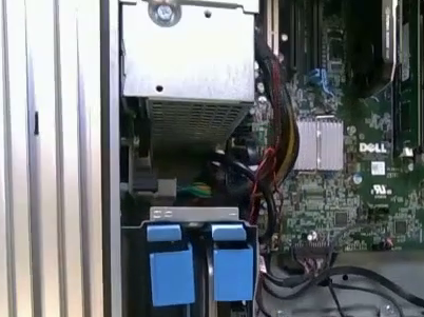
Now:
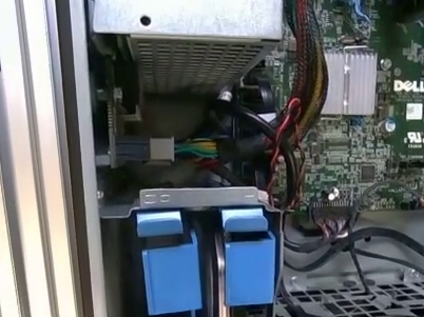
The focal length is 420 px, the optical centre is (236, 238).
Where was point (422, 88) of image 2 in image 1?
[383, 150]
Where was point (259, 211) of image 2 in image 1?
[240, 226]
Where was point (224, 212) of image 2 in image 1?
[213, 226]
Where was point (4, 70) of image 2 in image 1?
[41, 132]
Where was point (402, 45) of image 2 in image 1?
[364, 116]
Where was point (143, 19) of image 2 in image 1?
[158, 87]
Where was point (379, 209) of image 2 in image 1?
[352, 250]
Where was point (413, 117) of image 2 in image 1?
[378, 173]
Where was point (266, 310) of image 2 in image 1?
[247, 307]
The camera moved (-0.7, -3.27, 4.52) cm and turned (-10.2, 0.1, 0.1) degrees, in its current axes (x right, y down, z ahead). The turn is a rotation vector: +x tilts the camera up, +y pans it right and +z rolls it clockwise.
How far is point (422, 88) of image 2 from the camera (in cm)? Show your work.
In image 1: (383, 150)
Lens distortion: small
With the camera's turn undone = (383, 150) rotated by (10.2, -0.1, -0.1) degrees = (390, 68)
Shift in x = 390 − 422 = -32 px
Pixels from centre = 390 − 236 = 154 px
Depth = (focal length × move right − pixels from centre × move ahead) / shift = (420 × (-0.7) − 154 × 4.52) / (-32) = (-294 − 696.08) / (-32) = -990.08 / (-32) = 30.9 cm
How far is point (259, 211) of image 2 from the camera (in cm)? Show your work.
In image 1: (240, 226)
Lens distortion: small
With the camera's turn undone = (240, 226) rotated by (10.2, -0.1, -0.1) degrees = (239, 150)
Shift in y = 150 − 211 = -61 px
Pixels from centre = 150 − 238 = -88 px
Depth = (focal length × move down − pixels from centre × move ahead) / shift = (420 × (-3.27) − (-88) × 4.52) / (-61) = (-1373.4 − (-397.76)) / (-61) = -975.64 / (-61) = 16.0 cm
